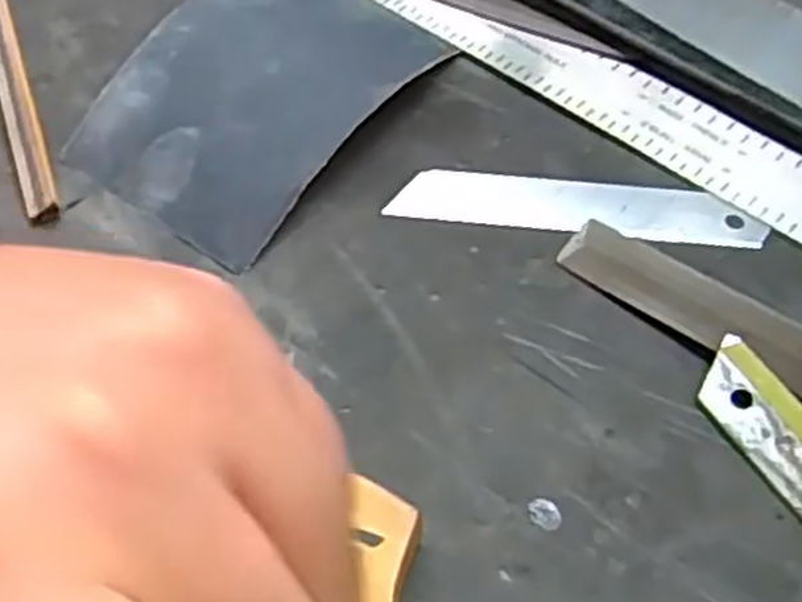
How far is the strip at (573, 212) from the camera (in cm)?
25.7
